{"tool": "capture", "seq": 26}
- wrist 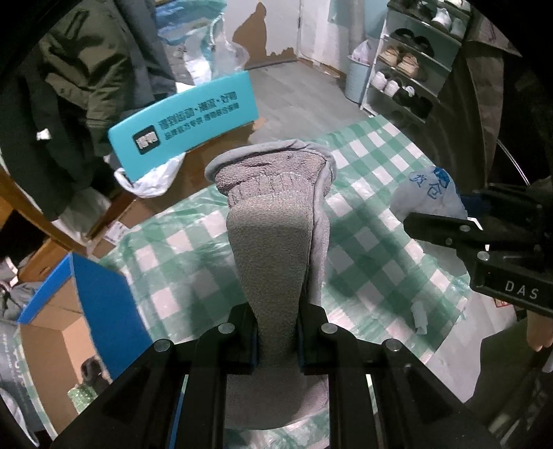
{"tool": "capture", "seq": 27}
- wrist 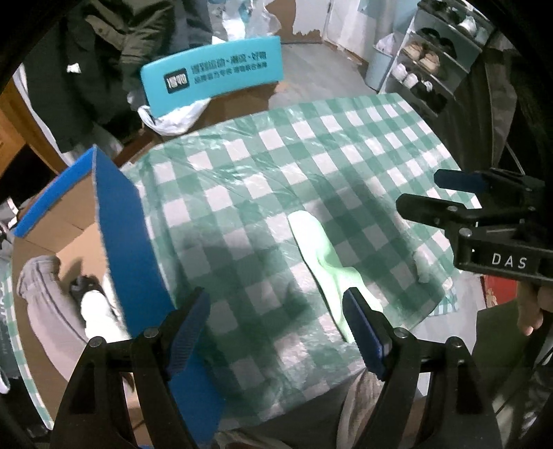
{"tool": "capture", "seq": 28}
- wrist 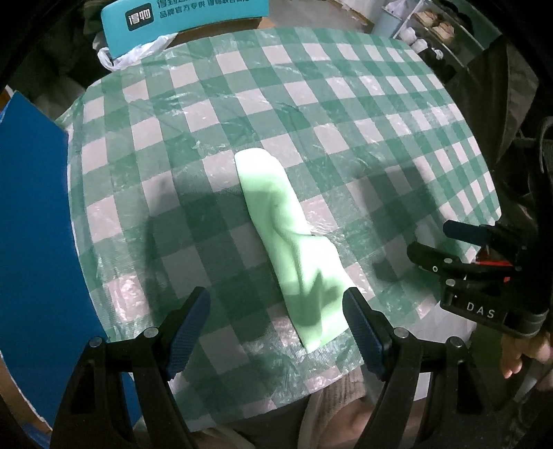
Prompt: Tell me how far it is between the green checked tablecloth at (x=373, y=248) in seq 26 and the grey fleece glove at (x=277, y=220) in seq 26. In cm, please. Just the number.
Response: 24.7

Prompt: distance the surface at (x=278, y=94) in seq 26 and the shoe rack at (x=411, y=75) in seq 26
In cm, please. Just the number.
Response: 77.3

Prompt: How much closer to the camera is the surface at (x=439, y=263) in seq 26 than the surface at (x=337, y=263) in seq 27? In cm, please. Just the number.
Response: 13.3

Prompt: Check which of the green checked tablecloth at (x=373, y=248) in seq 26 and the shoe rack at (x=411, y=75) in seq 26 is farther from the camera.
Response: shoe rack

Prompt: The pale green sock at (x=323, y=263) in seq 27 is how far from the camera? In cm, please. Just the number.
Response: 24.6

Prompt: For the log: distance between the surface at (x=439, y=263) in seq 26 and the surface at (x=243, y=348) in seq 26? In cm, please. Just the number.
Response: 14.6

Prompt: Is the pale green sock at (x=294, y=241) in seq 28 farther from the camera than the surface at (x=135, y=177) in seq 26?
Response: no

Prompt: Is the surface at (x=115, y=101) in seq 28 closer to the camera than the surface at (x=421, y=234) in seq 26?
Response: no

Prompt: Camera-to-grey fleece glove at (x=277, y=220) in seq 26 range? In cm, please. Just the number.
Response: 10.0

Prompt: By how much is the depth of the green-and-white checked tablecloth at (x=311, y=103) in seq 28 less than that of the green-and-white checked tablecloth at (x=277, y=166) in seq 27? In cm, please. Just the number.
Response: 9.7

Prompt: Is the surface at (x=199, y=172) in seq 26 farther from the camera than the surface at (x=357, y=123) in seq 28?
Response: yes

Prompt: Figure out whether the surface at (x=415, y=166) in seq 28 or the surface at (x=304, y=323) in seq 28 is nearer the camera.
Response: surface at (x=304, y=323) in seq 28

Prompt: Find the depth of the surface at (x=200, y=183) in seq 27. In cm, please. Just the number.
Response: 26.9

